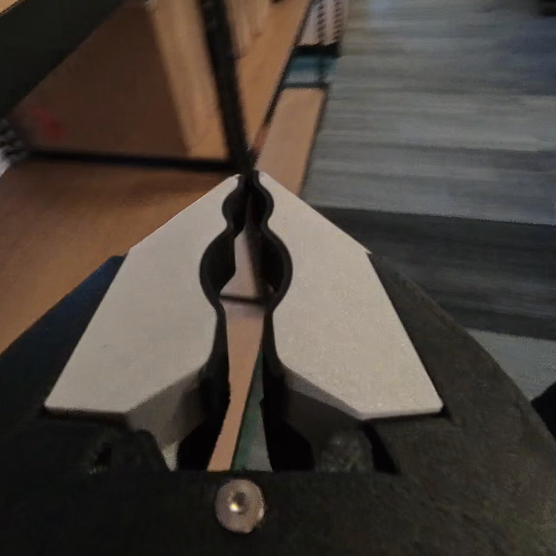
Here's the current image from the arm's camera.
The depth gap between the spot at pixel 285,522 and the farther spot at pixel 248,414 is 1198 millimetres.
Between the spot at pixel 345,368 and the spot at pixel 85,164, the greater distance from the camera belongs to the spot at pixel 85,164.
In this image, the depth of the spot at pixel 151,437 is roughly 65 millimetres.
